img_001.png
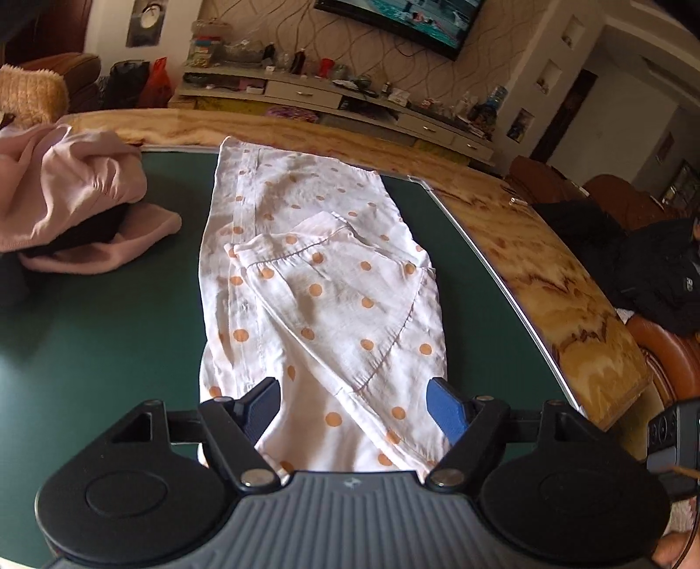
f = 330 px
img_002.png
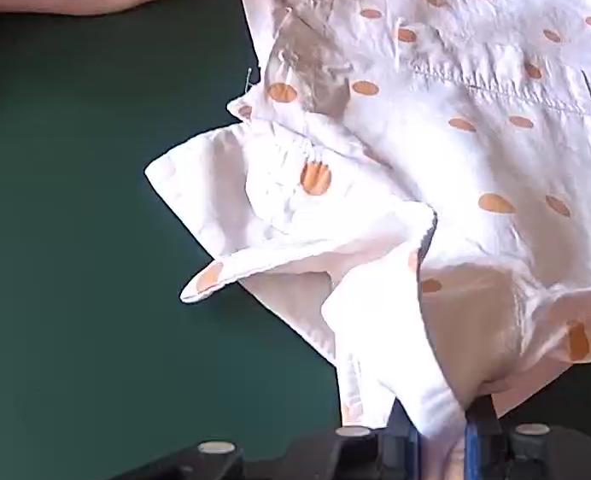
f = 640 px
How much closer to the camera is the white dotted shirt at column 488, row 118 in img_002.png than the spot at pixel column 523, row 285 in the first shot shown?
0.8 ft
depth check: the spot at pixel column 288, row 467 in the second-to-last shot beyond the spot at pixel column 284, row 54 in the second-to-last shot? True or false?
false
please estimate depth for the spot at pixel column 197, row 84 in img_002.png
1.0 ft
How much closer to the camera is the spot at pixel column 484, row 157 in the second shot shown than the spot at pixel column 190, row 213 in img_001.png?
0.3 ft
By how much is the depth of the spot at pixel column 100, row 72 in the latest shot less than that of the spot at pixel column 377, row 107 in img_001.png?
5.6 ft
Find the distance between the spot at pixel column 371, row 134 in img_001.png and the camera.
6.6 ft
